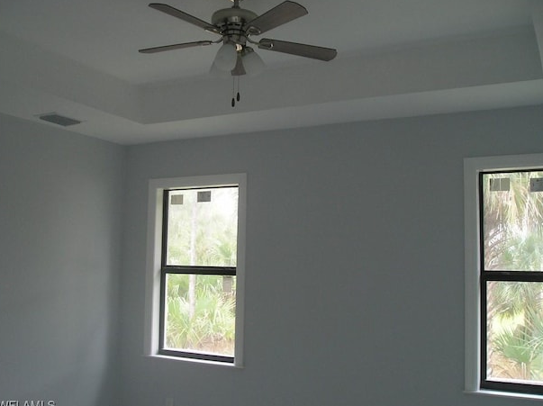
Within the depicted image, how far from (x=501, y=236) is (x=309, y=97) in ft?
5.35

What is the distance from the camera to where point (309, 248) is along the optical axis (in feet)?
13.8

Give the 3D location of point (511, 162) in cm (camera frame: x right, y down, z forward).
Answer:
(161, -27, 362)

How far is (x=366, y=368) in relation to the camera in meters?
3.94

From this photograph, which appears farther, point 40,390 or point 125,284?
point 125,284

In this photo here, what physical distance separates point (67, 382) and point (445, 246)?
3162mm

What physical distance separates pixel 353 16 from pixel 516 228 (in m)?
1.85

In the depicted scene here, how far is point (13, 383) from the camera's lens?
3952 millimetres

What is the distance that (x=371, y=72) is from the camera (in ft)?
11.7

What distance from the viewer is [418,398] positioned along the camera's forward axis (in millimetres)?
3765

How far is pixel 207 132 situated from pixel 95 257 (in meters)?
1.48

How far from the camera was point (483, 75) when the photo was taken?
10.7 ft

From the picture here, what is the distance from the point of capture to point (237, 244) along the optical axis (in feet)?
14.8

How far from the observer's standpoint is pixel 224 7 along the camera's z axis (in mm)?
2897

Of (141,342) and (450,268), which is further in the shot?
(141,342)

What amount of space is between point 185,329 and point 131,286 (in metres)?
0.65

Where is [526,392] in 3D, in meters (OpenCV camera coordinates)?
(1.67, 1.24, 3.53)

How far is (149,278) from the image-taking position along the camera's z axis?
16.1ft

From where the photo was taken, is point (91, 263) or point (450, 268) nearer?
point (450, 268)

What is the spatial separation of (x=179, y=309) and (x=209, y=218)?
34.2 inches

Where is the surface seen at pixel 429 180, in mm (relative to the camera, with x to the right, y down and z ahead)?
(1127, -161, 3861)
